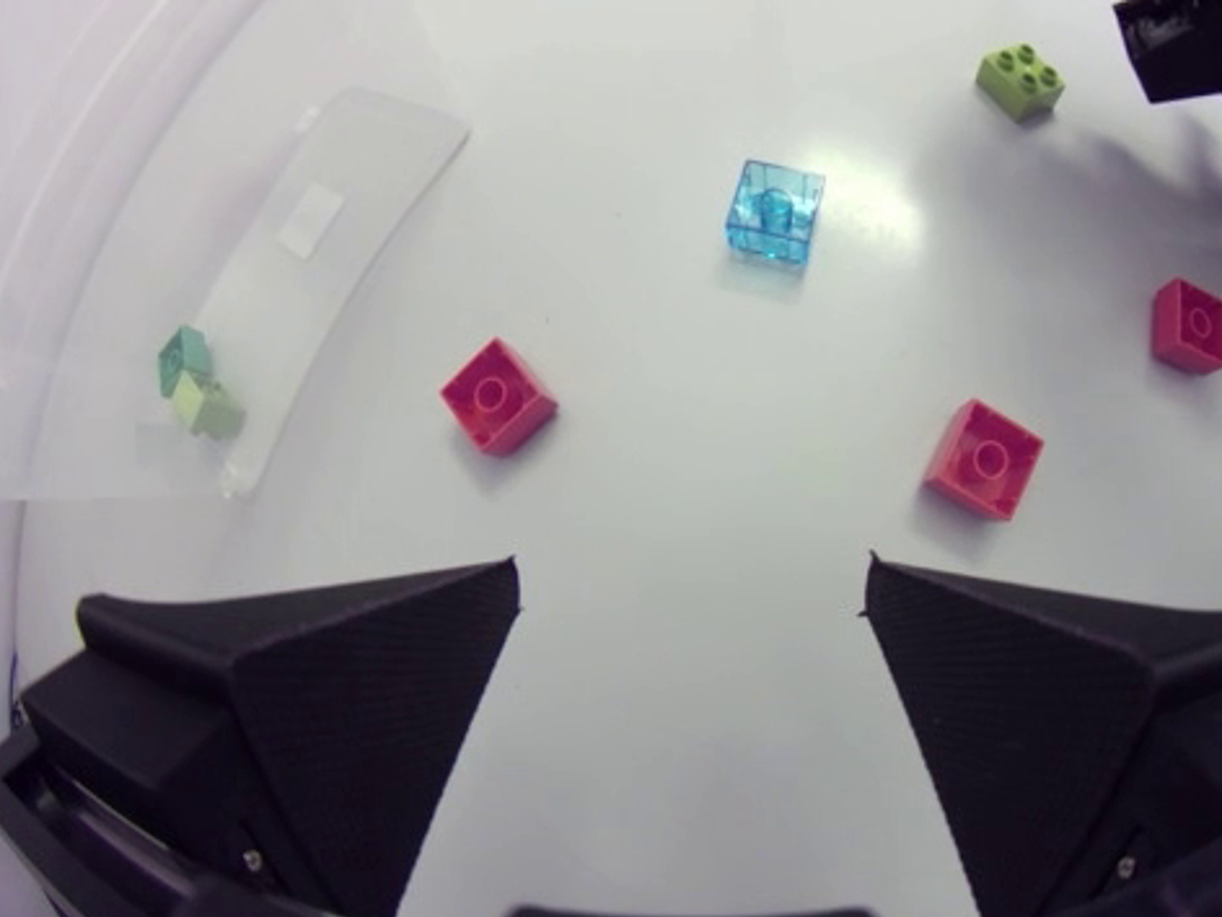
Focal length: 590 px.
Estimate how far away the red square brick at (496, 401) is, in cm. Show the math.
Physical size ≈ 3.4 cm
Opposite edges: (464, 431), (529, 372)
Size in the image = √((529 − 464)² + (431 − 372)²) = 88 px
Depth = focal length × physical size / size in the image = 590 × 3.4 / 88 = 22.8 cm
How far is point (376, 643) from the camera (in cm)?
6.2
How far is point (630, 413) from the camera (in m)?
0.223
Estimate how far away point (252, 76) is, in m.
0.318
